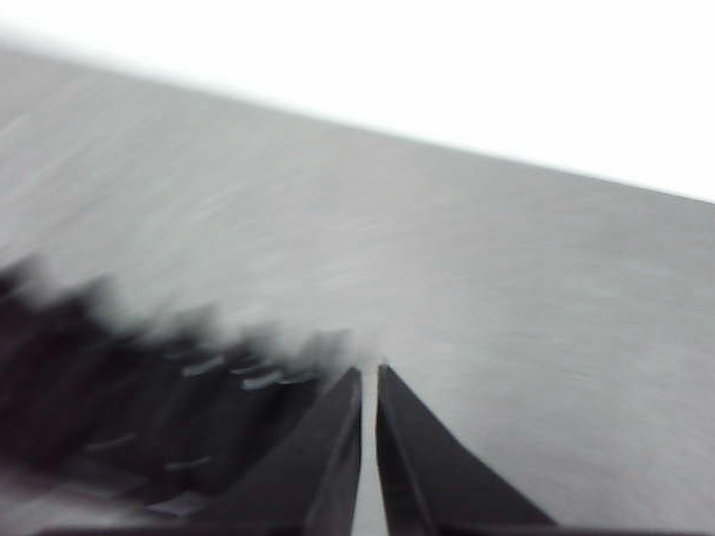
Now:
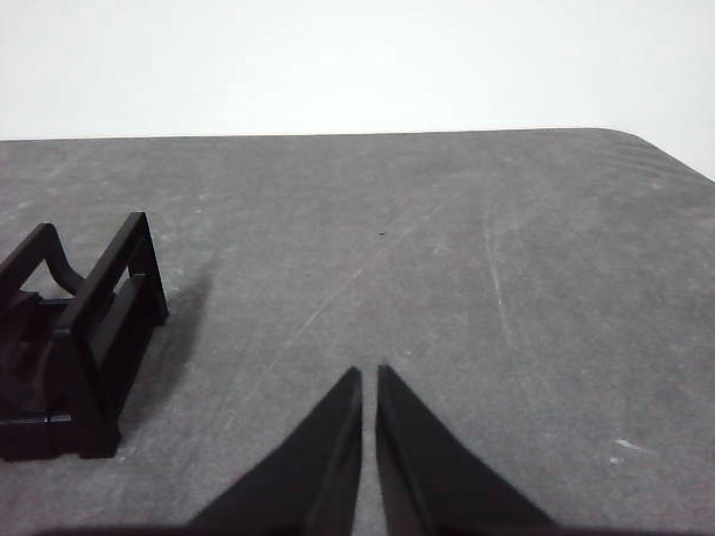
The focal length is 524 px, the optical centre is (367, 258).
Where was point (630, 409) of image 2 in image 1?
out of view
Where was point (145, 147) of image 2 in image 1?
[327, 132]
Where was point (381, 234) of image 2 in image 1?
[537, 338]
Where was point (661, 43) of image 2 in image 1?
out of view
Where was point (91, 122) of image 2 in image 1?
[283, 91]
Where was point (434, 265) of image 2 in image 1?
[582, 401]
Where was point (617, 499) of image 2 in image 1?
out of view
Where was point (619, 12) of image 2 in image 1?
out of view
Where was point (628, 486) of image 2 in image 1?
out of view
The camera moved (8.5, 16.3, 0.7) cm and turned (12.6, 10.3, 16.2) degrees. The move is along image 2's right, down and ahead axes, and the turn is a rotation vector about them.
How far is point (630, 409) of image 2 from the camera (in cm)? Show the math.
Match in image 1: out of view, so can't triangulate
Depth by eye: about 29.2 cm
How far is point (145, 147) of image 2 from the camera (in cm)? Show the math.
Match in image 1: (327, 132)
Lens distortion: small
Corrected for the turn = (327, 132) rotated by (-12.6, -10.3, -16.2) degrees = (215, 276)
Parallax in y = 276 - 147 = 129 px
Pixels from centre = 276 - 258 = 18 px
Depth = (focal length * move down - pixels from centre * move ahead) / parallax = (524 * 16.3 - 18 * 0.7) / 129 = (8541.2 - 12.6) / 129 = 8528.6 / 129 = 66.1 cm
